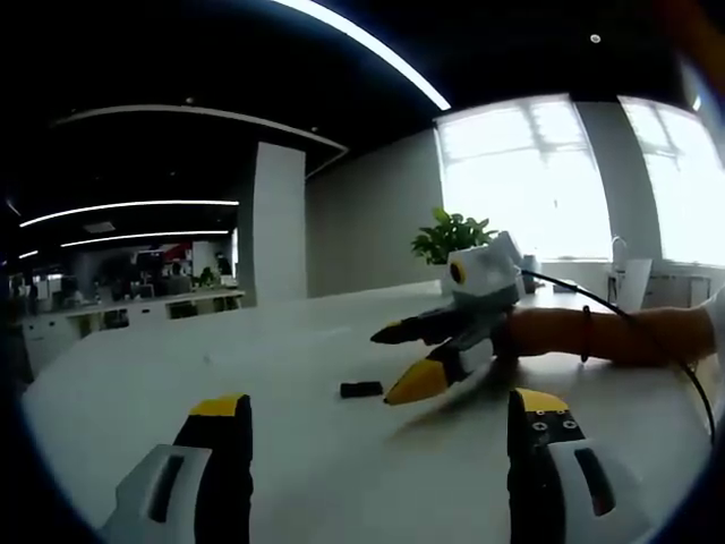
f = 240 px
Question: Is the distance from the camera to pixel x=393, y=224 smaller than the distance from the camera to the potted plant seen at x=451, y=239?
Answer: no

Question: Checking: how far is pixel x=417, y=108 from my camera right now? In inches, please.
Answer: 91.1 in, roughly.

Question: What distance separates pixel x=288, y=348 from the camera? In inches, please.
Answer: Roughly 15.7 in.

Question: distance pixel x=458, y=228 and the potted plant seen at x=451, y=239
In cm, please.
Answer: Somewhere around 5.8 cm.

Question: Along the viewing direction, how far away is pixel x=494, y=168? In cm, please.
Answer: 202.5 cm, roughly.

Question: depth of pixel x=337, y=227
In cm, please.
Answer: I'd estimate 341.6 cm.

